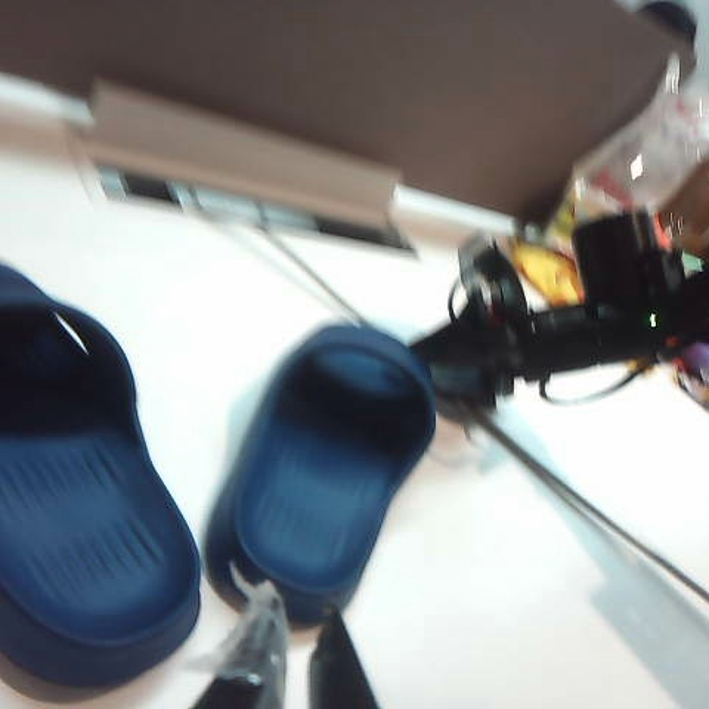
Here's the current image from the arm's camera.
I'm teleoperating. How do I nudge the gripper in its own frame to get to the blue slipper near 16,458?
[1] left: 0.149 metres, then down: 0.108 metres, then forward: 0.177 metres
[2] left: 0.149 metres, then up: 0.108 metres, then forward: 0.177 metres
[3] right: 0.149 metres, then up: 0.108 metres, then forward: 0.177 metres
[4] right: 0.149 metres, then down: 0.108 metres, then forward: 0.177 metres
1
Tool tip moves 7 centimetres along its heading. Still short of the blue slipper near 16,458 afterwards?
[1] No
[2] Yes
2
